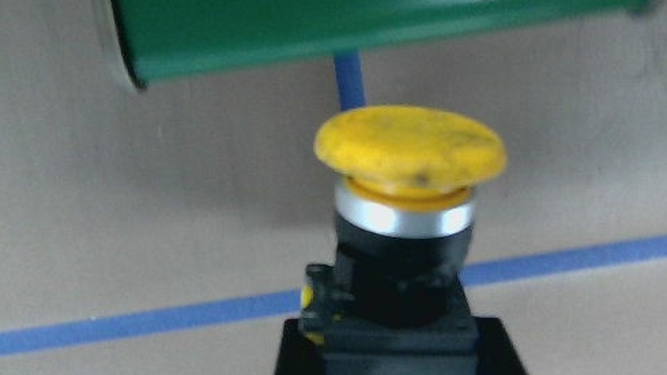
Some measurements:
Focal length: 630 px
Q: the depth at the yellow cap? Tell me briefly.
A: Relative to the camera, the yellow cap sits at a depth of 14.4 cm.
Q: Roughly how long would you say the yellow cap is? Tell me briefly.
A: The real-world length of the yellow cap comes to approximately 4.6 cm.
